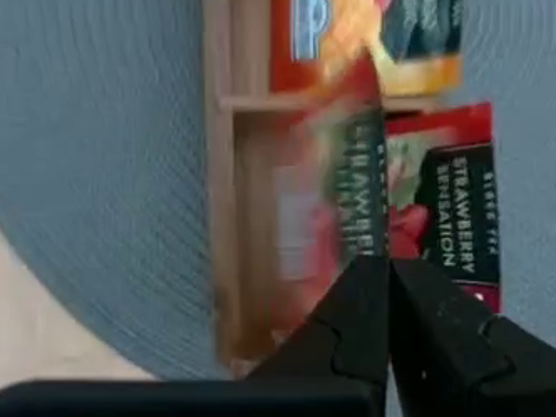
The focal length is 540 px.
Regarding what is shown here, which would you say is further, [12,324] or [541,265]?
[541,265]

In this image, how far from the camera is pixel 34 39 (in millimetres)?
205

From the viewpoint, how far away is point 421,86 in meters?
0.16

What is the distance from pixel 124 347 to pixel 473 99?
0.561ft

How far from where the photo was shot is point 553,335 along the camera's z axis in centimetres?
23.1

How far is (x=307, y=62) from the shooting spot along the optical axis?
0.18m

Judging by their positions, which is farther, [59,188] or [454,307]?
[59,188]

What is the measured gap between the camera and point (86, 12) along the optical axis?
0.21m

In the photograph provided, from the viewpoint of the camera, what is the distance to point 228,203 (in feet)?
0.54

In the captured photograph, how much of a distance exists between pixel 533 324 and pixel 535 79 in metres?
0.11

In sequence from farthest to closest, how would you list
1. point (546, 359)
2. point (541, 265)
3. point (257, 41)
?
point (541, 265) → point (257, 41) → point (546, 359)

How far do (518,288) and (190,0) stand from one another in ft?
0.60

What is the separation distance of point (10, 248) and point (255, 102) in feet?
0.35

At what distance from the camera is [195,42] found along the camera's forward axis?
21.2cm

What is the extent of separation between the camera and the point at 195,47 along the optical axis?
0.697 feet

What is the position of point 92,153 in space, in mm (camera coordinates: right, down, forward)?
(-68, -21, 207)

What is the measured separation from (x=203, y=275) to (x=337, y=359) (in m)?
0.15

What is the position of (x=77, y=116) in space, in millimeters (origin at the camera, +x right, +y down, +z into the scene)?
(-73, -34, 206)

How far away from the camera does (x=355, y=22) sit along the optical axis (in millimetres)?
172

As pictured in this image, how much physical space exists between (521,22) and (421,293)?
0.647 ft

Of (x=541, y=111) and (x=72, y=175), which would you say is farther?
(x=541, y=111)

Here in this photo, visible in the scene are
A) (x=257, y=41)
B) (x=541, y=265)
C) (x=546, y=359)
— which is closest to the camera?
(x=546, y=359)

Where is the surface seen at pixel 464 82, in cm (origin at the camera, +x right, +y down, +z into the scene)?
(8.1, -5.5, 22.7)
